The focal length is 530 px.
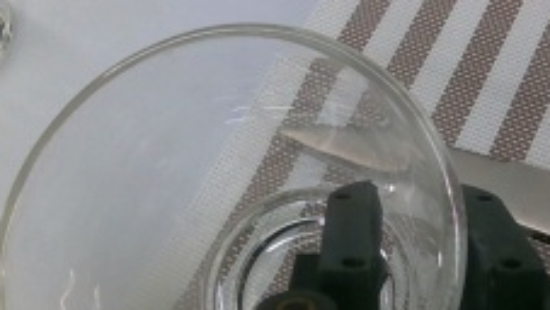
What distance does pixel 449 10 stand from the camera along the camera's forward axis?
0.19 m

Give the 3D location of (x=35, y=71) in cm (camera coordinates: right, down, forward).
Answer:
(-9.3, -3.2, 23.0)

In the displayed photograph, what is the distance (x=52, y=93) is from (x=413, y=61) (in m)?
0.14

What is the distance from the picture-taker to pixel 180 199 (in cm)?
18.4

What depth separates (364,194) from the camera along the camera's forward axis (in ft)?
0.34

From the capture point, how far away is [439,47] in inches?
7.32

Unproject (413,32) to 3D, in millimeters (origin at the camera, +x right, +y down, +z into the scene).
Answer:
(51, -45, 191)

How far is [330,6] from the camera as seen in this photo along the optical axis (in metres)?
0.21

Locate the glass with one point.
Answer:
(90, 221)

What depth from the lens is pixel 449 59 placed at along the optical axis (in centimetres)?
18.2

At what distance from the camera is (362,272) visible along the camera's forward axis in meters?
0.07

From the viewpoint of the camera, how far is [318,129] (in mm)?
176

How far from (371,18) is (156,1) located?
9.0 centimetres

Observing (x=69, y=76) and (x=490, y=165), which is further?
(x=69, y=76)

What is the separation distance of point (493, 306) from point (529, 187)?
95 mm

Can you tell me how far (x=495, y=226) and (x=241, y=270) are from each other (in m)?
0.10

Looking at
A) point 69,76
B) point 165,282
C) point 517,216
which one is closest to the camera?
point 517,216

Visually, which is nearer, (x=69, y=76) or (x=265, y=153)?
(x=265, y=153)
